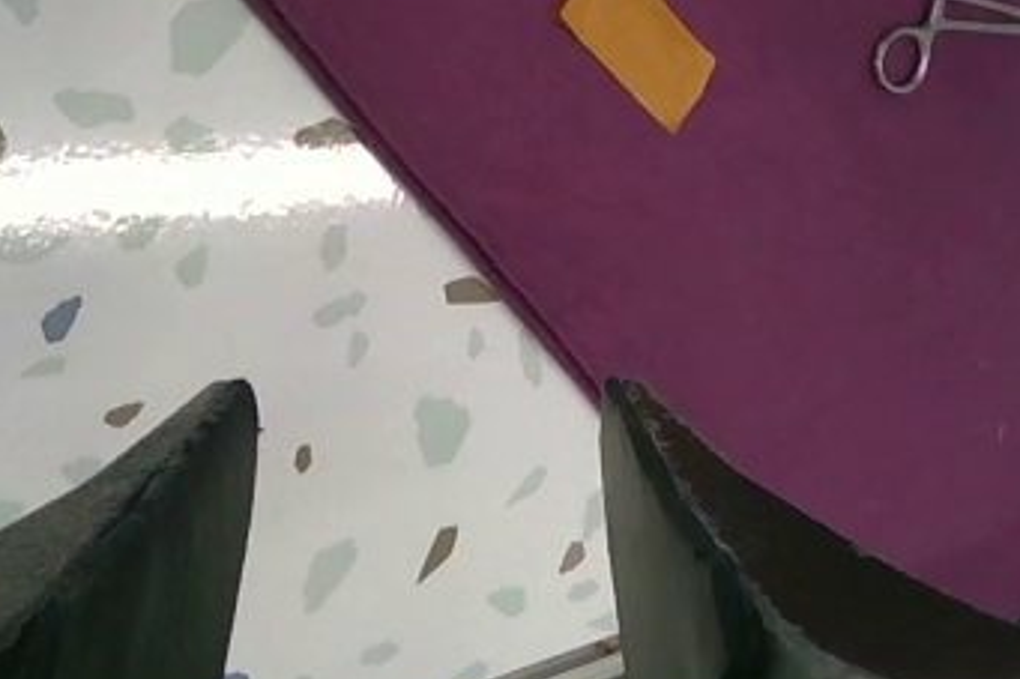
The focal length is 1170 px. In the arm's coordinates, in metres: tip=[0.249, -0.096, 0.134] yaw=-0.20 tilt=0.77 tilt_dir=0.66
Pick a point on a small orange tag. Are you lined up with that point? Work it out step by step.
Small orange tag: at (617, 16)
Going straight down, the gripper lands at: (136, 169)
Gap right in the picture ≈ 0.128 m
Gap up in the picture ≈ 0.025 m
Picture right, in the arm's axes = (cos(yaw), sin(yaw)) = (cos(-0.20), sin(-0.20)) = (0.980, -0.199)
Picture up, in the arm's axes = (-sin(yaw), cos(yaw)) = (0.199, 0.980)
Move = gap right × picture right + gap up × picture up = 0.128 × (0.980, -0.199) + 0.025 × (0.199, 0.980) = (0.130, -0.001) m
New position = tip + move = (0.249, -0.096) + (0.130, -0.001) = (0.379, -0.097) m
Distance to move = √(0.130² + (-0.001)²) = 0.130 m
Lined up (within 0.02 m)? 0.130 ≥ 0.02, so no
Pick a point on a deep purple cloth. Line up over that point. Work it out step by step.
Deep purple cloth: at (931, 306)
Going straight down, the gripper lands at: (136, 169)
Gap right in the picture ≈ 0.284 m
Gap up in the picture ≈ -0.090 m
Picture right, in the arm's axes = (cos(yaw), sin(yaw)) = (cos(-0.20), sin(-0.20)) = (0.980, -0.199)
Picture up, in the arm's axes = (-sin(yaw), cos(yaw)) = (0.199, 0.980)
Move = gap right × picture right + gap up × picture up = 0.284 × (0.980, -0.199) + (-0.090) × (0.199, 0.980) = (0.260, -0.145) m
New position = tip + move = (0.249, -0.096) + (0.260, -0.145) = (0.509, -0.241) m
Distance to move = √(0.260² + (-0.145)²) = 0.298 m
Lined up to begin with (within 0.02 m)? 0.298 ≥ 0.02, so no
